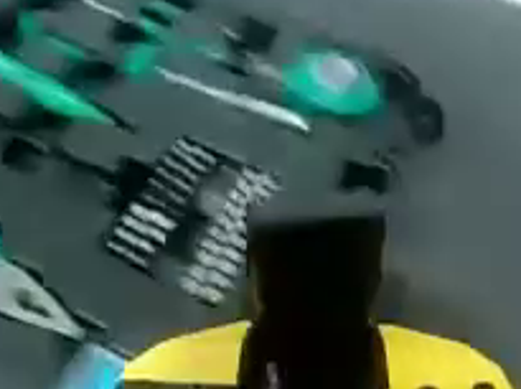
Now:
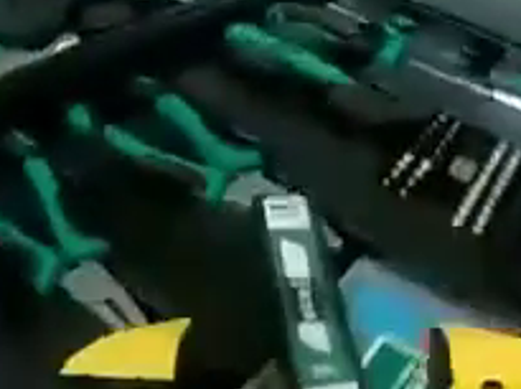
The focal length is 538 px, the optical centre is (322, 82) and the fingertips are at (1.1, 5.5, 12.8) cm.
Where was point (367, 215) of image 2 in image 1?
[96, 292]
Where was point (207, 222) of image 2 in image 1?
out of view
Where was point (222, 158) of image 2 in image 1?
out of view
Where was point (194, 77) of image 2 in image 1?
out of view
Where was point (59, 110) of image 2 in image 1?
out of view
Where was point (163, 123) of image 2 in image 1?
out of view
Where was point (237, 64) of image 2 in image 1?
out of view
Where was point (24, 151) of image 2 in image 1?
out of view
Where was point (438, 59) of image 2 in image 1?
[195, 60]
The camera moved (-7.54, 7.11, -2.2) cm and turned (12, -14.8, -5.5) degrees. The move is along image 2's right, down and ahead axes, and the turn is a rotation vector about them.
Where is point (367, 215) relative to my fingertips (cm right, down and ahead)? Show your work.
In image 1: (96, 292)
Lens distortion: too large to triangulate
Depth by eye ≈ 22.7 cm
Right of the camera = (x − centre x) × depth / focal length = (367 − 322) × 22.7 / 538 = 1.9 cm
Down from the camera = (y − centre y) × depth / focal length = (215 − 82) × 22.7 / 538 = 5.6 cm
Offset = (right, down, depth) − fingertips = (1.9, 5.6, 22.7) − (1.1, 5.5, 12.8) = (0.8, 0.1, 9.9) cm
Between the fingers? no
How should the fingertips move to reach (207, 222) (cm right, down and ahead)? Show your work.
In image 1: out of view, so can't triangulate
Depth by eye ≈ 21.2 cm
Right of the camera ≈ -4.7 cm
Down from the camera ≈ 5.7 cm
Offset = (right, down, depth) − fingertips = (-4.7, 5.7, 21.2) − (1.1, 5.5, 12.8) = (-5.8, 0.2, 8.4) cm
Between the fingers? no
